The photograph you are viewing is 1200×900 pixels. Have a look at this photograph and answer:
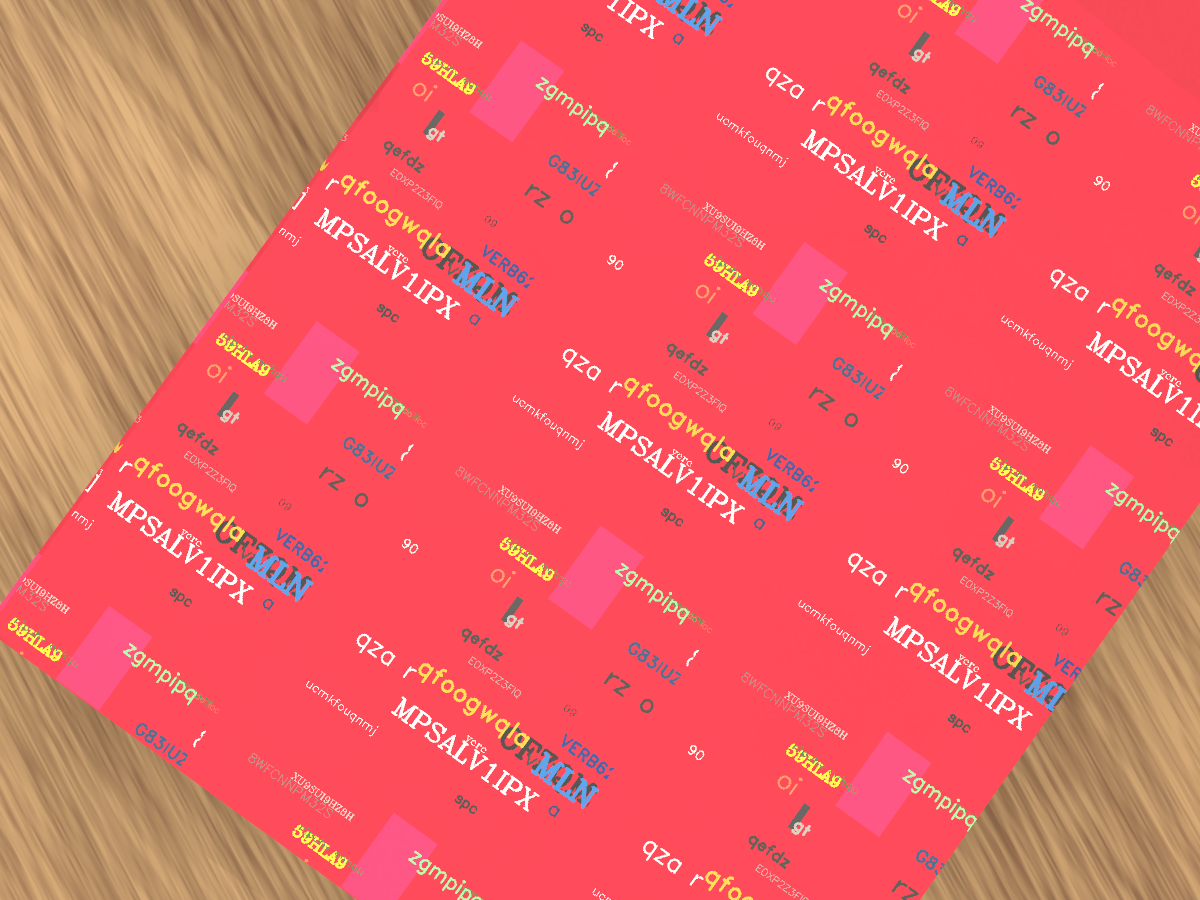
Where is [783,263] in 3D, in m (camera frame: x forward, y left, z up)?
(0.463, -0.033, 0.034)

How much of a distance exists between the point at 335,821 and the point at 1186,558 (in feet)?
0.55

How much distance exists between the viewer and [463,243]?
0.46 meters

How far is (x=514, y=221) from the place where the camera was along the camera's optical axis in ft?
1.52

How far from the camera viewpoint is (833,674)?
0.46 m

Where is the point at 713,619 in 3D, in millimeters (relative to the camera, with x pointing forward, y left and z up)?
(460, -20, -30)

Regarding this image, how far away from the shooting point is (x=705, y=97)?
18.32 inches

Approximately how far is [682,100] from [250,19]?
8.7cm

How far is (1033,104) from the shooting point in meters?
0.47

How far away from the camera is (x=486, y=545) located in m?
0.46

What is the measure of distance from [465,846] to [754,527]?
77 millimetres

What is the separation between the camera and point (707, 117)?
0.47 meters

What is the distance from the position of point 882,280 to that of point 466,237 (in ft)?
0.25

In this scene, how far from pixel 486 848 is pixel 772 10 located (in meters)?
0.16

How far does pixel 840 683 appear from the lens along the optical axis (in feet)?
1.50

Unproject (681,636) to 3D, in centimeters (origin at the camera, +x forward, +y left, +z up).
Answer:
(45.9, -1.5, -3.4)

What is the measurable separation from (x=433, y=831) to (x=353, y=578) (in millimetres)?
48

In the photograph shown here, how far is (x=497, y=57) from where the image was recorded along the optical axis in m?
0.47
